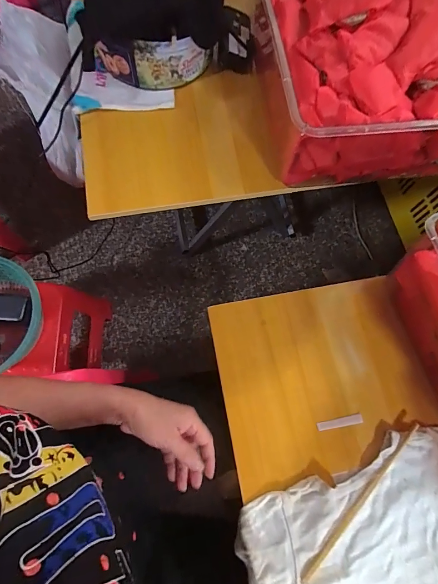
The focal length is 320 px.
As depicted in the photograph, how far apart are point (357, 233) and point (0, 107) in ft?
4.579

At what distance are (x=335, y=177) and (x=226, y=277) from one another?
596mm

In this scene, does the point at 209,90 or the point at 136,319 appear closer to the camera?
the point at 209,90

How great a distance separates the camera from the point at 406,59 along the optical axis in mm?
367

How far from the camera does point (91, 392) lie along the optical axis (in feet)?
1.257

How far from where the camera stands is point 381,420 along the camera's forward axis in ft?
1.406

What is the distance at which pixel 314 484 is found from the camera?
0.396 metres

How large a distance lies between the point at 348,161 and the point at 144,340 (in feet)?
2.395

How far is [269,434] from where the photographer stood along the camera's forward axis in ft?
1.418

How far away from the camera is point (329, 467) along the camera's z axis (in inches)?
16.13

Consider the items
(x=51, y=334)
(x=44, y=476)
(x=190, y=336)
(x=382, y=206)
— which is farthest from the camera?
(x=382, y=206)

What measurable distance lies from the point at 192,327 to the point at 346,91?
2.334ft

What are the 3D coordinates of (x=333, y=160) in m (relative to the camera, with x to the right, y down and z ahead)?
(0.142, -0.163, 0.404)

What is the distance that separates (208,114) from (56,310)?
0.507 meters

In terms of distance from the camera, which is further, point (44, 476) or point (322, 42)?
point (322, 42)

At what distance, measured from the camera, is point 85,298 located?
0.960 metres

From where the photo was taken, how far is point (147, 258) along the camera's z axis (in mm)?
1024

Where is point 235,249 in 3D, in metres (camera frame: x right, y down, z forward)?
(0.053, -0.136, 1.035)

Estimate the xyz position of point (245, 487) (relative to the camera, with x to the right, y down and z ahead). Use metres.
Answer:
(0.032, 0.242, 0.405)

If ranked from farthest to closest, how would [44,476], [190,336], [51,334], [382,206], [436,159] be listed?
[382,206] → [190,336] → [51,334] → [436,159] → [44,476]

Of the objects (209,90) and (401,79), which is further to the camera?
(209,90)

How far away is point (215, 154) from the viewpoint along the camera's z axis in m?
0.620

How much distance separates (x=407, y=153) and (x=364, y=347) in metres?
0.256
